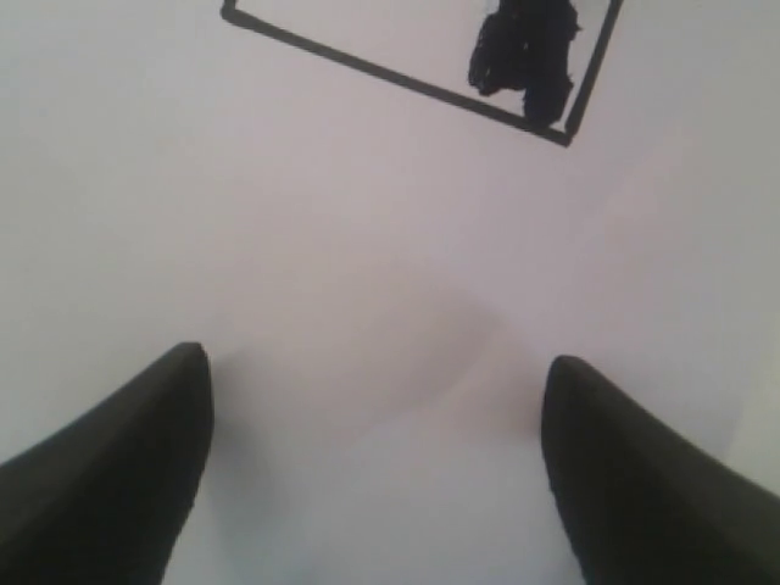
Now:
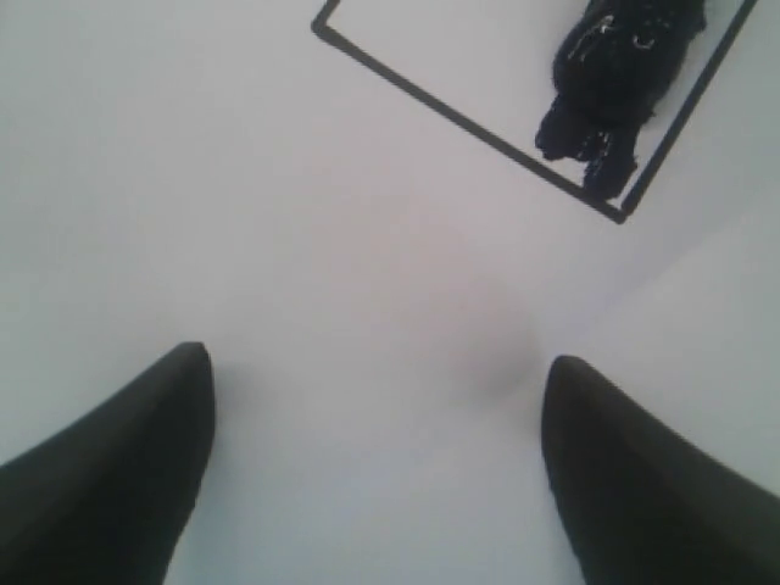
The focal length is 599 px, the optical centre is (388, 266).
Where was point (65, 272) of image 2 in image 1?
out of view
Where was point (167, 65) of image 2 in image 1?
out of view
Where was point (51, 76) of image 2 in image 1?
out of view
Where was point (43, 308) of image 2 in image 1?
out of view
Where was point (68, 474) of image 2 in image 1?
on the gripper
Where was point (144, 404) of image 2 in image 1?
on the gripper
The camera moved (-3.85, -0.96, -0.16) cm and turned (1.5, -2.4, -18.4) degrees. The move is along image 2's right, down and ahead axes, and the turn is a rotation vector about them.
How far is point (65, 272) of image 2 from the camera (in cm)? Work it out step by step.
In image 1: out of view, so can't triangulate
Estimated depth ≈ 13.2 cm
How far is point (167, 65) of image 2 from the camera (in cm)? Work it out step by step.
In image 1: out of view, so can't triangulate
Estimated depth ≈ 14.0 cm
